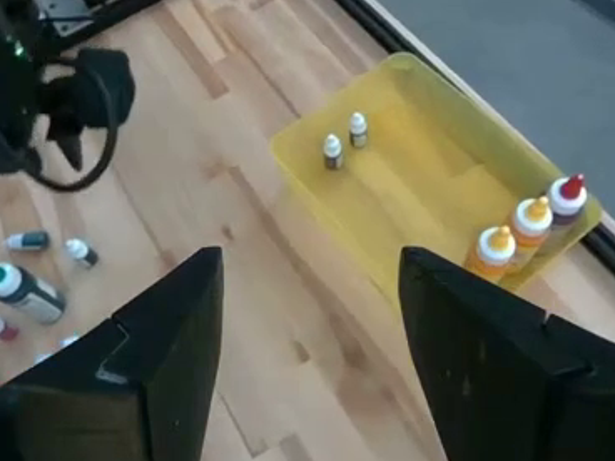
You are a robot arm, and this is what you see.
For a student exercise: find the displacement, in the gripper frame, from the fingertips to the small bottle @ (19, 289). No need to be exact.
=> left by 0.24 m / down by 0.20 m / forward by 0.32 m
